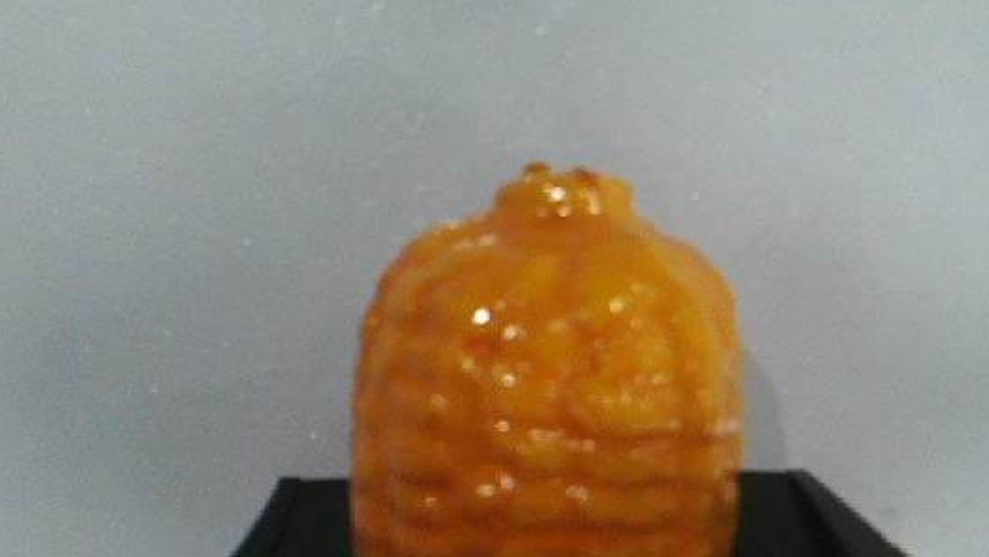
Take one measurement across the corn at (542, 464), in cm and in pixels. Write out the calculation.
Physical size: about 4.0 cm
Opposite edges: (355, 464), (738, 464)
Apparent size = 738 - 355 = 383 px
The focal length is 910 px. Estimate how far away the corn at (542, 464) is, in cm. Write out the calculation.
Depth = focal length * physical size / apparent size = 910 * 4.0 / 383 = 9.5 cm
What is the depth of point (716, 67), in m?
0.133
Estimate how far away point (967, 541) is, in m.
0.139
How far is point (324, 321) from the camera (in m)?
0.144
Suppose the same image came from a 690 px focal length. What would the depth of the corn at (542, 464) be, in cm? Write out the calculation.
Depth = focal length * physical size / apparent size = 690 * 4.0 / 383 = 7.2 cm
